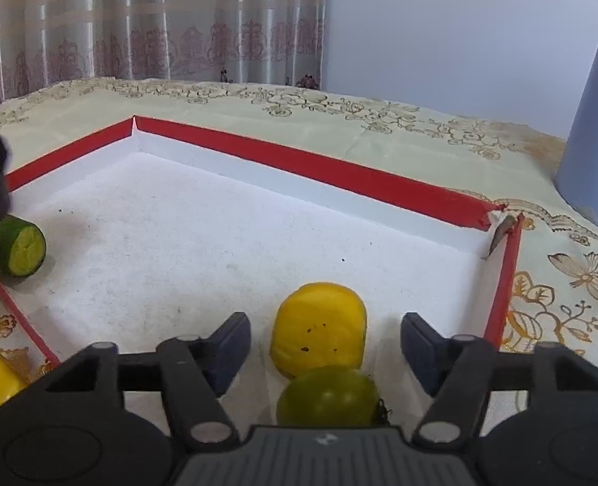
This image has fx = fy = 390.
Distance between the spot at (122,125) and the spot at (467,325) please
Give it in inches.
12.4 inches
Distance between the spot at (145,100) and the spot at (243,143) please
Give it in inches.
12.0 inches
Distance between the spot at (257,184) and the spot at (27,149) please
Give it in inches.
12.1 inches
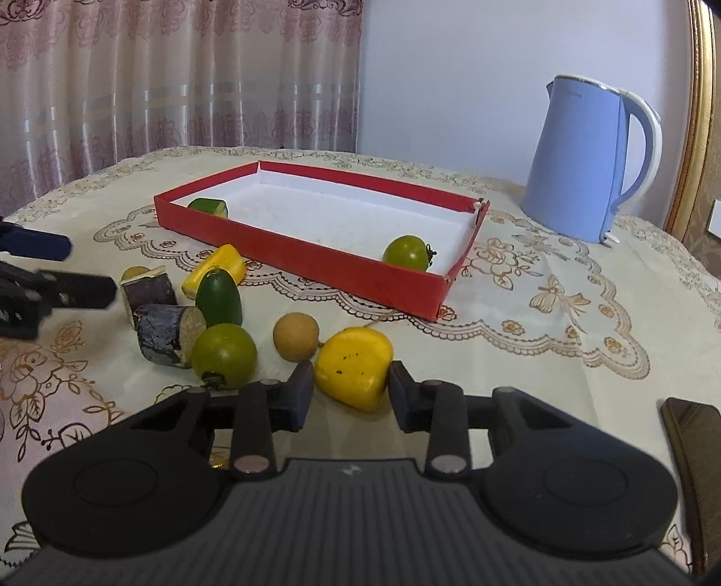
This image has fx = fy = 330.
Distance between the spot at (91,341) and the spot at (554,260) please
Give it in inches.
16.8 inches
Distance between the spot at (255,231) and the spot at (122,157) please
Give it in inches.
33.7 inches
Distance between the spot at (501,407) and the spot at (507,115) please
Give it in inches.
45.5 inches
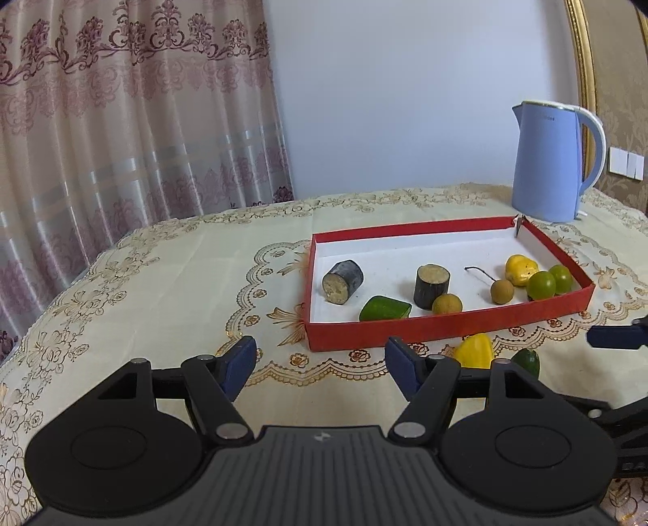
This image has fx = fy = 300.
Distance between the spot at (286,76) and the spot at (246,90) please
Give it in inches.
7.8 inches
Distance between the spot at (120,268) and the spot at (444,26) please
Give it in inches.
50.0 inches
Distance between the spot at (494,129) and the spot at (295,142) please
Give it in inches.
33.9 inches
